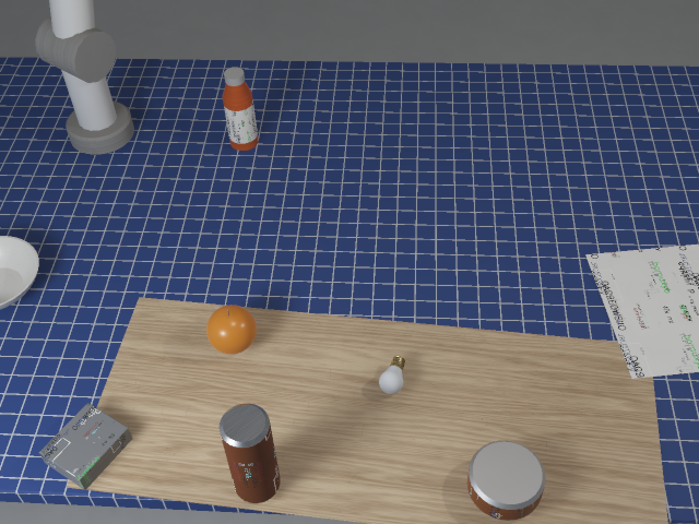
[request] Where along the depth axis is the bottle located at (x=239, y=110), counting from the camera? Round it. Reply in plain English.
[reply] The depth is 53 in.
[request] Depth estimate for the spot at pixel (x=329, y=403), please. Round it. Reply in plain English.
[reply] Looks like 43 in.
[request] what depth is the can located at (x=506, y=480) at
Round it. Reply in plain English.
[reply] The depth is 38 in.
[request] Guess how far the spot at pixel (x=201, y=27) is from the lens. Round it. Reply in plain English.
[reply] The camera is 108 in from the spot at pixel (x=201, y=27).
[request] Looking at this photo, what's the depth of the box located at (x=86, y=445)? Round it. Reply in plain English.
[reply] The camera is 40 in from the box located at (x=86, y=445).
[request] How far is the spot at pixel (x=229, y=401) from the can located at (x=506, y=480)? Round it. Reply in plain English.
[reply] Straight line: 14 in.
